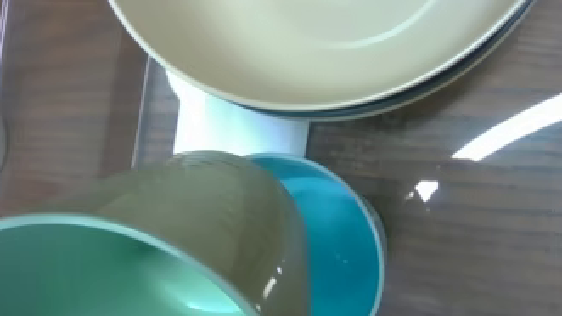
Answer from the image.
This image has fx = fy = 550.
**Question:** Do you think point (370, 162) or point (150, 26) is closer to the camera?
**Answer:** point (150, 26)

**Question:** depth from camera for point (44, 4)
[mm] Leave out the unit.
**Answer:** 333

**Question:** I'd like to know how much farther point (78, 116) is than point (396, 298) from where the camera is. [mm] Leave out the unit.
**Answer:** 62

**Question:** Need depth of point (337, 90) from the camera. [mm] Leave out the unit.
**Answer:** 218

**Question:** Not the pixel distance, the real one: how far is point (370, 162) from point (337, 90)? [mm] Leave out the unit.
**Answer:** 61

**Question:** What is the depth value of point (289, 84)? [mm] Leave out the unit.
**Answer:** 221

